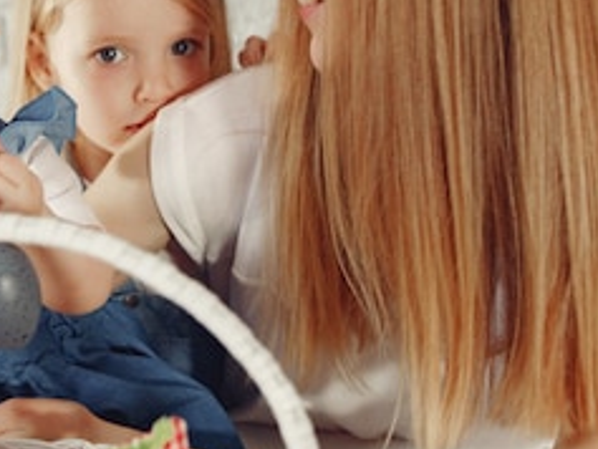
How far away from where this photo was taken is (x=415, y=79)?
1047 millimetres

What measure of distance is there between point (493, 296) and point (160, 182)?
1.30 ft

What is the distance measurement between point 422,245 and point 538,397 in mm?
142

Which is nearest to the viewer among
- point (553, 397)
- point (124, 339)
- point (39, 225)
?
point (39, 225)

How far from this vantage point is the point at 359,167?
1086mm

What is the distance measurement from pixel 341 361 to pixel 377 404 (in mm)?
50

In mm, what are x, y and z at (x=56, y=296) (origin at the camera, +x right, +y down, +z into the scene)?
(-212, 64, 1138)

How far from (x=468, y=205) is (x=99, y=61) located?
72 centimetres

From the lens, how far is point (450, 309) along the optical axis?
105 cm

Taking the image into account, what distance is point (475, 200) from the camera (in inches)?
41.2

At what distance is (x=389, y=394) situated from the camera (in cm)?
121

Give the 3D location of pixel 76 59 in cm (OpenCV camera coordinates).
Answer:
(-28, -21, 163)

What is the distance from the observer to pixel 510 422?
1077 millimetres

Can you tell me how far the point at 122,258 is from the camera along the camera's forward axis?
2.25 feet

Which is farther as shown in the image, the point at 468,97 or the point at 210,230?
the point at 210,230

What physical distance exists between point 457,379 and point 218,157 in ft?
1.25

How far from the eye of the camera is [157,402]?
46.1 inches

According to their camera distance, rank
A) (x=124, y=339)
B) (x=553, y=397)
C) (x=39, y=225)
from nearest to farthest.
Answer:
(x=39, y=225) → (x=553, y=397) → (x=124, y=339)

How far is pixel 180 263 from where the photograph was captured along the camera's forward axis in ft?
4.54

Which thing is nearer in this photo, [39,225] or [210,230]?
[39,225]

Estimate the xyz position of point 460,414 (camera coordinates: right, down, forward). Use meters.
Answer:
(0.12, 0.15, 1.05)

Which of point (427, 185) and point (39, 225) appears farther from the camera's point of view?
point (427, 185)

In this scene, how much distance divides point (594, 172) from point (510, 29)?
0.13 m
